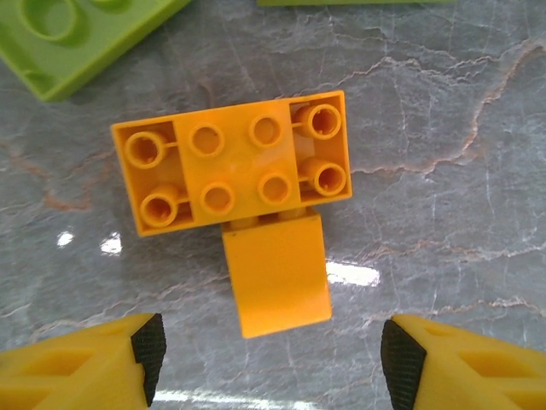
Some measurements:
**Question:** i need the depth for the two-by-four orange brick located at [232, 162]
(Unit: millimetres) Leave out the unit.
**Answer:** 92

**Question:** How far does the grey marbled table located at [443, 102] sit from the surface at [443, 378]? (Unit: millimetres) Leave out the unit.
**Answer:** 94

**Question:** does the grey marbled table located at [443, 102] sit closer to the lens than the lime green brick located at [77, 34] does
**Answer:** No.

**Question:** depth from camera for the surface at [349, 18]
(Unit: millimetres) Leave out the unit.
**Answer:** 107

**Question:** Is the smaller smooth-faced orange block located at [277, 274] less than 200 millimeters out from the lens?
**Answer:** Yes.

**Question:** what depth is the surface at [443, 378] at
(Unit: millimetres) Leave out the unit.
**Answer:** 63

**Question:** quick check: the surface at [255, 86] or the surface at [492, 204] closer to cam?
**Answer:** surface at [255, 86]

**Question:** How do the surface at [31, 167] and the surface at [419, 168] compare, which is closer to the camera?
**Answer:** surface at [31, 167]

